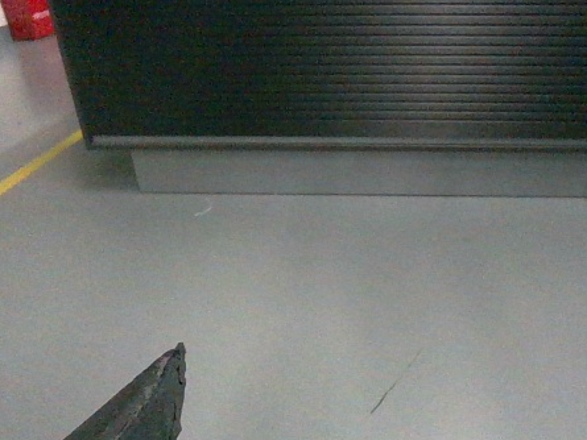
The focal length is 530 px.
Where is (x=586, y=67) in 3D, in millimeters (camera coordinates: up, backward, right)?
(349, -1154, 668)

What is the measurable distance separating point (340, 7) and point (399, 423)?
91.8cm

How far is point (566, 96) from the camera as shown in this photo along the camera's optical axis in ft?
3.923

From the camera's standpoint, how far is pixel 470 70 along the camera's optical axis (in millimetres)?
1216

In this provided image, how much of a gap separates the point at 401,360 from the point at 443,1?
78.8cm

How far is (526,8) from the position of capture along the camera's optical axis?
1.127m

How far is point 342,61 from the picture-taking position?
4.223 ft

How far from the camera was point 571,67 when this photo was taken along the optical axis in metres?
1.162

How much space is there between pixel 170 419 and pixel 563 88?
1.322 metres

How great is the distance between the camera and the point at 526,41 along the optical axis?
1.159 metres

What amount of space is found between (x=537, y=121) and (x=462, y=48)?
0.855 ft

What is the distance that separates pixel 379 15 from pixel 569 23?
1.378 feet

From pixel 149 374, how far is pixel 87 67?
1480 millimetres

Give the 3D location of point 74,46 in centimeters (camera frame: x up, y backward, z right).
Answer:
(43.4, -140.2, -54.4)

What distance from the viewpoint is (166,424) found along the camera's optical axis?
0.092 metres

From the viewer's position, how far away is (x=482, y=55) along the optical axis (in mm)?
1194

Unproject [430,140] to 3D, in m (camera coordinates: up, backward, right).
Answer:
(0.203, -1.327, 0.350)

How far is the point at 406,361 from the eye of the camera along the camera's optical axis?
2.973ft
